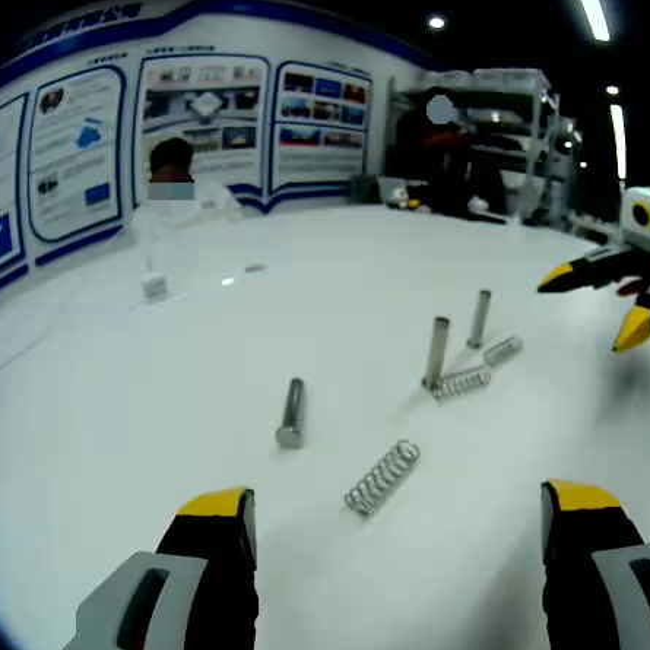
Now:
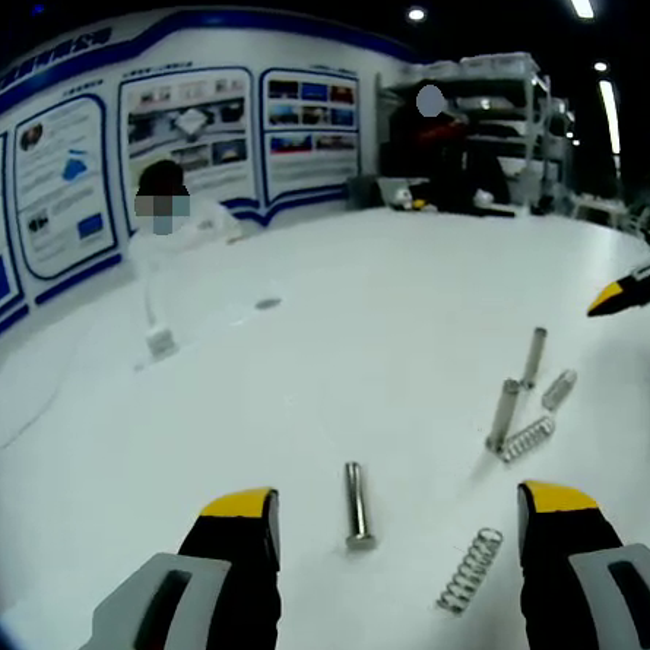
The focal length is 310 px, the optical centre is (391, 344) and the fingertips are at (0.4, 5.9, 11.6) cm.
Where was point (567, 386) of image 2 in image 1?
[512, 349]
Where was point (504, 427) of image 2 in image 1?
[438, 365]
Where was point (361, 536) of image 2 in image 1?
[289, 431]
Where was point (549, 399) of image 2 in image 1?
[491, 356]
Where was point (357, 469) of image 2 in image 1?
[301, 386]
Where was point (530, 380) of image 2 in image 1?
[477, 341]
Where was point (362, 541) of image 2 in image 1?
[291, 438]
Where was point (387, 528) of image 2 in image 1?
[316, 433]
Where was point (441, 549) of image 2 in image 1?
[360, 456]
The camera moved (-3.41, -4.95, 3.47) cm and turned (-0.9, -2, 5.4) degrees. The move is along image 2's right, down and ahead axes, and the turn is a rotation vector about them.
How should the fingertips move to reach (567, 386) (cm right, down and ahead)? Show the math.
Match in image 1: (512, 349)
Lens distortion: too large to triangulate
Estimated depth ≈ 25.0 cm
Right of the camera ≈ 16.1 cm
Down from the camera ≈ 3.8 cm
Offset = (right, down, depth) − fingertips = (16.1, 3.8, 25.0) − (0.4, 5.9, 11.6) = (15.7, -2.1, 13.4) cm
Between the fingers? no
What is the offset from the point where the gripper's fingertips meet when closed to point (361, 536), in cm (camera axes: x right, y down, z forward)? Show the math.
Match in image 1: (289, 431)
Lens distortion: too large to triangulate
Estimated depth ≈ 14.4 cm
Right of the camera ≈ -1.6 cm
Down from the camera ≈ 10.4 cm
Offset = (right, down, depth) − fingertips = (-1.6, 10.4, 14.4) − (0.4, 5.9, 11.6) = (-2.0, 4.5, 2.8) cm
Between the fingers? no
